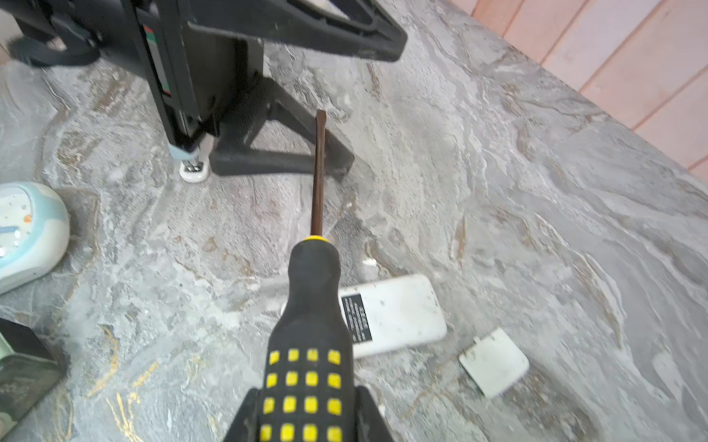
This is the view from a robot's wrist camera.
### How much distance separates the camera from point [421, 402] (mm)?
The depth is 260 mm.

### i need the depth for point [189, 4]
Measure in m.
The camera is 0.10 m from point [189, 4].

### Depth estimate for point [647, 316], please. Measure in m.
About 0.33 m from the camera.

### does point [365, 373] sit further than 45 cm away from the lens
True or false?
False

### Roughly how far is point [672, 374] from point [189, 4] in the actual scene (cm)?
Just about 42 cm.

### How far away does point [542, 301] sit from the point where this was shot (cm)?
The depth is 32 cm.

